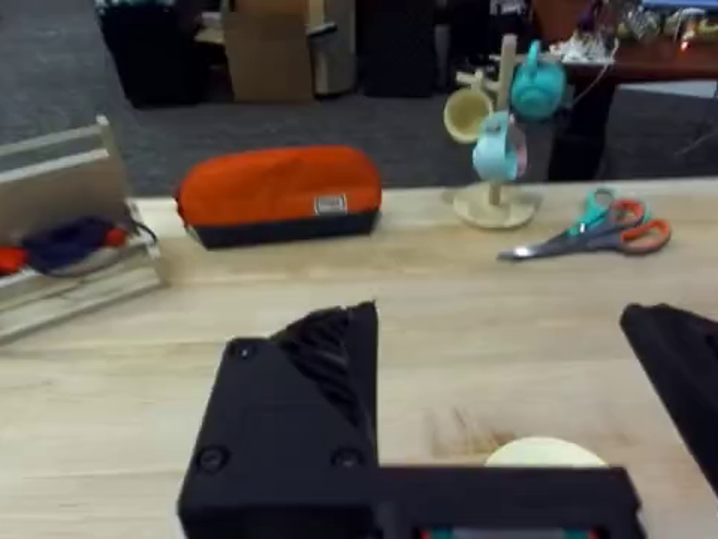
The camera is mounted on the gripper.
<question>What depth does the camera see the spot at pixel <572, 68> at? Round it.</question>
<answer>Somewhere near 139 centimeters.</answer>
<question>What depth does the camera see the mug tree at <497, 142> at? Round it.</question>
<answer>Somewhere near 59 centimeters.</answer>
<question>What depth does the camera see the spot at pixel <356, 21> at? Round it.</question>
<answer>Somewhere near 321 centimeters.</answer>
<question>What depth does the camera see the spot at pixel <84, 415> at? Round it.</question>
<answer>Somewhere near 48 centimeters.</answer>
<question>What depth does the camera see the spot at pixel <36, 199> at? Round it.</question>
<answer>Somewhere near 58 centimeters.</answer>
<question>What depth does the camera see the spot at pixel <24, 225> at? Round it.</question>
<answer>Somewhere near 60 centimeters.</answer>
